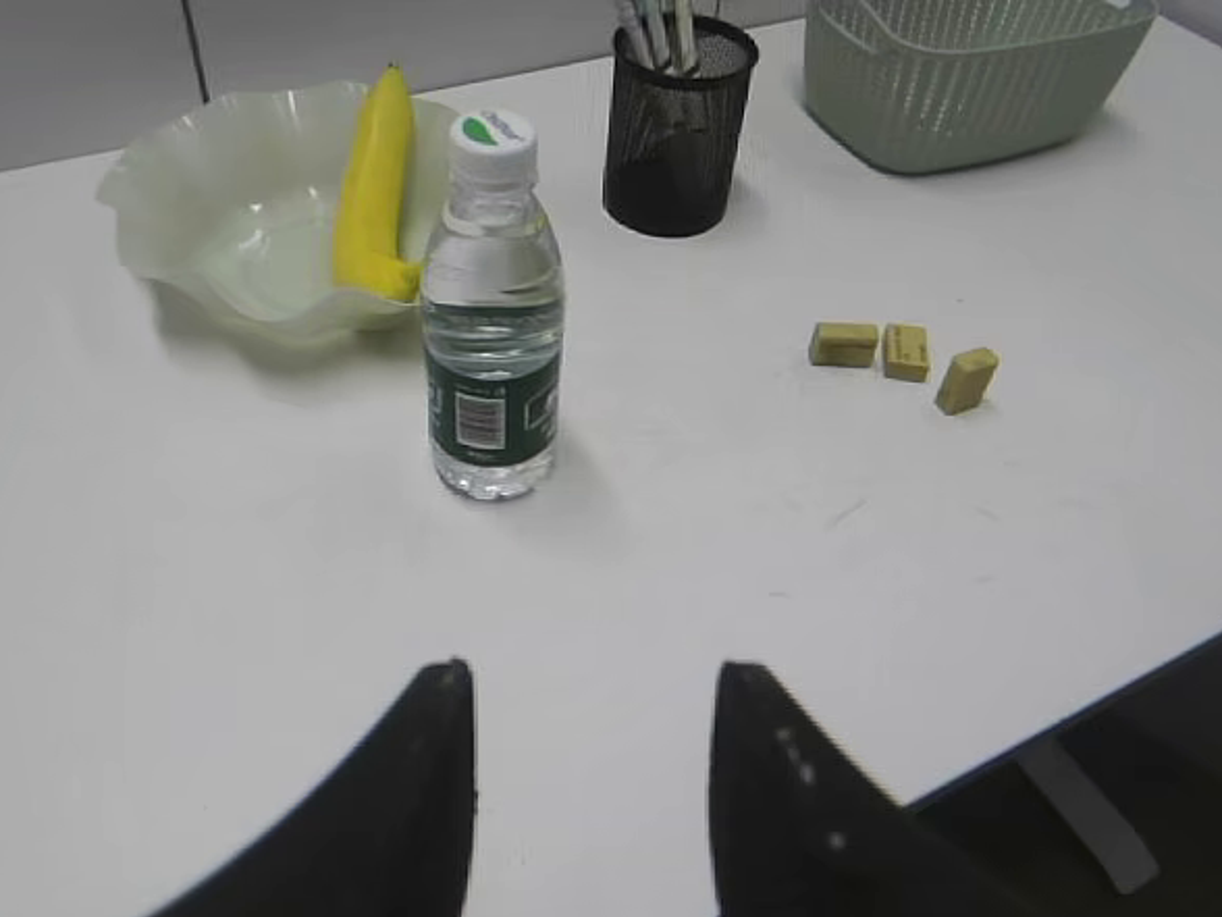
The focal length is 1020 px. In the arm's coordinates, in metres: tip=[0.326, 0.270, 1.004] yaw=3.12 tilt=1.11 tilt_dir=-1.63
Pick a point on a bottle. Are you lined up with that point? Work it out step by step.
Bottle: pixel (495, 335)
Going straight down, the gripper lands: below the image
Offset right in the image ≈ -0.023 m
Offset up in the image ≈ 0.249 m
Image right, in the arm's axes = (cos(yaw), sin(yaw)) = (cos(3.12), sin(3.12)) = (-1.000, 0.022)
Image up, in the arm's axes = (-sin(yaw), cos(yaw)) = (-0.022, -1.000)
Move = offset right × image right + offset up × image up = -0.023 × (-1.000, 0.022) + 0.249 × (-0.022, -1.000) = (0.018, -0.250) m
Target = tip + move = (0.326, 0.270) + (0.018, -0.250) = (0.344, 0.020) m
Distance to move = √(0.018² + (-0.250)²) = 0.251 m
Lined up (within 0.02 m)? 0.251 ≥ 0.02, so no
